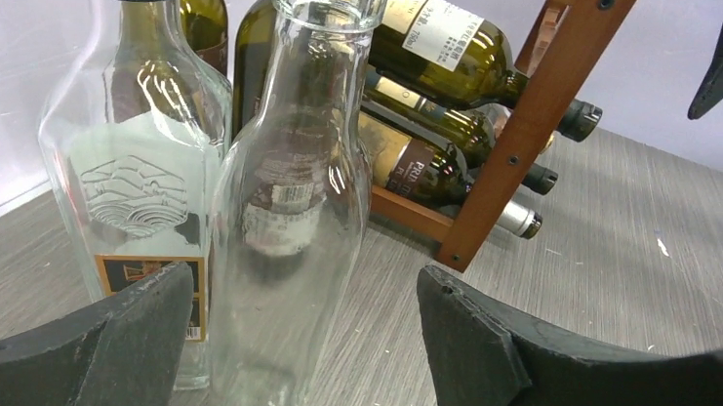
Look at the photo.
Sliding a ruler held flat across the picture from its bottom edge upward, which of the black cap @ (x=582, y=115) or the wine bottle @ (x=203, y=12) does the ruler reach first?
the black cap
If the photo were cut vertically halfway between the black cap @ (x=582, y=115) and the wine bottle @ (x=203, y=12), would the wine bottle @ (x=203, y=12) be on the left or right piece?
left
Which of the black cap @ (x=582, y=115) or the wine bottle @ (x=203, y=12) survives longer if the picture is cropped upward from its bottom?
the wine bottle
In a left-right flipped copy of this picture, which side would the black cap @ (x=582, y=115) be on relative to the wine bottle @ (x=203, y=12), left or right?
left
